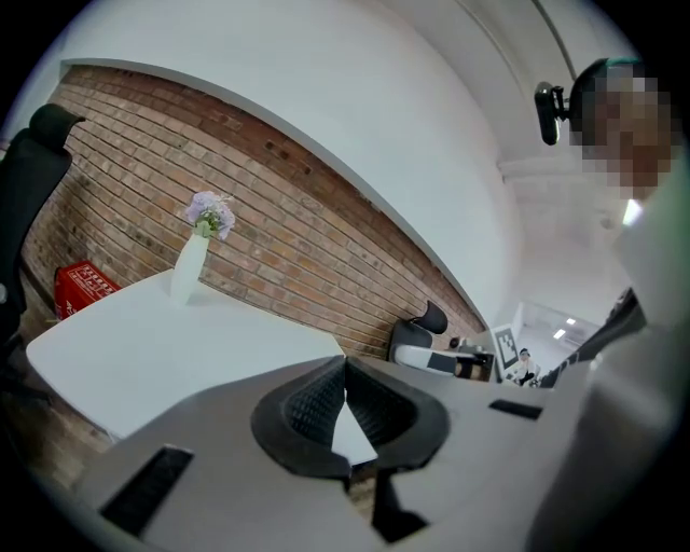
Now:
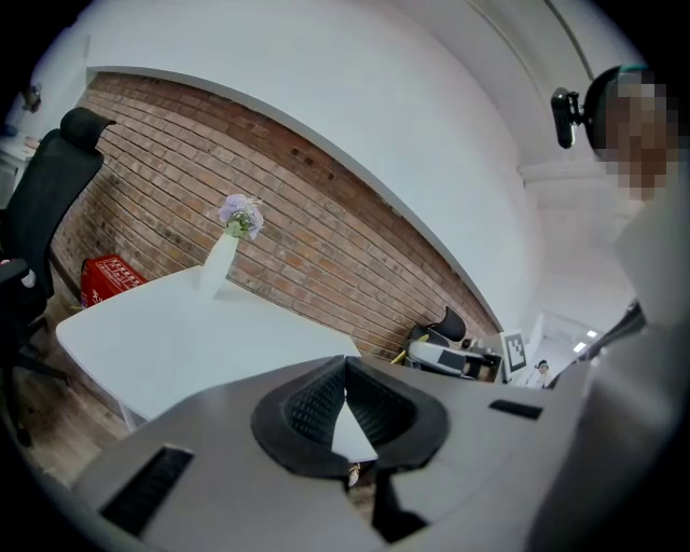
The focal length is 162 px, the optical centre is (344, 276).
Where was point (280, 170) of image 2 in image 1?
[254, 165]
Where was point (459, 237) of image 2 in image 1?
[439, 232]
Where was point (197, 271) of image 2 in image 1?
[168, 274]
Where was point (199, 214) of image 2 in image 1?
[170, 213]
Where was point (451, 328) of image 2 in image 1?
[432, 320]
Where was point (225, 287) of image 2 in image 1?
[199, 290]
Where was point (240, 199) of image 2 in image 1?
[208, 197]
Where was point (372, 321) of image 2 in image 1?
[354, 318]
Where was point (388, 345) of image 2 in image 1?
[371, 341]
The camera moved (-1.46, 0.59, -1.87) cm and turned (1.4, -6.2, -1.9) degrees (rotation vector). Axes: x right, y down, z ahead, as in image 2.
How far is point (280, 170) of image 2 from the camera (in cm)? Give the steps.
Same point in image 1: (254, 165)
Lens distortion: too large to triangulate
Depth ~ 60.5 cm
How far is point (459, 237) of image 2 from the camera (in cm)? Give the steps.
Same point in image 1: (439, 232)
Lens distortion: too large to triangulate
Depth ~ 80.8 cm
